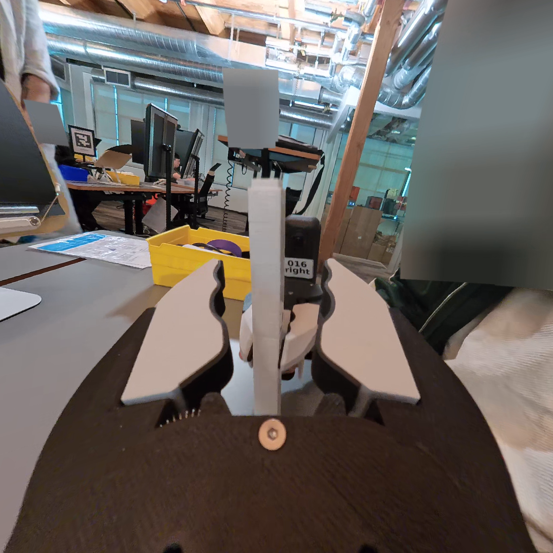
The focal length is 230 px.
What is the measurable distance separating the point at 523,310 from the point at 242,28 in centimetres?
543.0

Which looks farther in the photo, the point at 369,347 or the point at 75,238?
the point at 75,238

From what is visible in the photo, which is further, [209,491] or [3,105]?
[3,105]

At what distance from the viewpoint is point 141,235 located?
328.3cm

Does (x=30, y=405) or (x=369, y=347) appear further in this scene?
(x=30, y=405)

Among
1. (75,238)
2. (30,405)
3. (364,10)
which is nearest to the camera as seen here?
(30,405)

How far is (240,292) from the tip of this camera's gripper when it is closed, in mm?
373

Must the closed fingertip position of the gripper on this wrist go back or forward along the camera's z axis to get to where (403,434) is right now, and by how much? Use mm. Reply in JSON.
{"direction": "back", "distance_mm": 91}

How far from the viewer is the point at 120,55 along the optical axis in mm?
4387

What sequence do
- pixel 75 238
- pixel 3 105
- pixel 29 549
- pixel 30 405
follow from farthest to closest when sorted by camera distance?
pixel 75 238
pixel 3 105
pixel 30 405
pixel 29 549

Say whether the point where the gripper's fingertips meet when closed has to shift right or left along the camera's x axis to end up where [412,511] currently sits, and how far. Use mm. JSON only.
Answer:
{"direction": "right", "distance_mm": 25}

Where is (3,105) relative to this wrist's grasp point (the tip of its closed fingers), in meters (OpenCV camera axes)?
(-0.374, -0.226, 0.175)

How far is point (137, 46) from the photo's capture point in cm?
402.9

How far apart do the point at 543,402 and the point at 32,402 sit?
473 mm

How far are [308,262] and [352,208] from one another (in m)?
4.508

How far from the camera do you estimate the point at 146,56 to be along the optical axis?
437.7 cm

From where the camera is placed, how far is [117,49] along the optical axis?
4338 millimetres

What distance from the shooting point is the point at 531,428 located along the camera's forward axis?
19.9cm

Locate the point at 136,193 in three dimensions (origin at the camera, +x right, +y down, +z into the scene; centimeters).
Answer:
(-159.8, -95.0, 265.2)

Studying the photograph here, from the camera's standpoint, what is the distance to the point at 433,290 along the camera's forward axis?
380mm

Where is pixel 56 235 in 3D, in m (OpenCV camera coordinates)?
(-1.158, -0.215, 1.222)

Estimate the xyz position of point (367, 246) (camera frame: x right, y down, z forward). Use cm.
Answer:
(179.2, -59.5, 454.5)

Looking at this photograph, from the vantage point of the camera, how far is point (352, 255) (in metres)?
4.652

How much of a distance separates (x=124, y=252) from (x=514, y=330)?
0.800m

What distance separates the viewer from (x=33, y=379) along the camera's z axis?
258mm

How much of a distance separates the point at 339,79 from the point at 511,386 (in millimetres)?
4558

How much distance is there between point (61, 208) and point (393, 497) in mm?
514
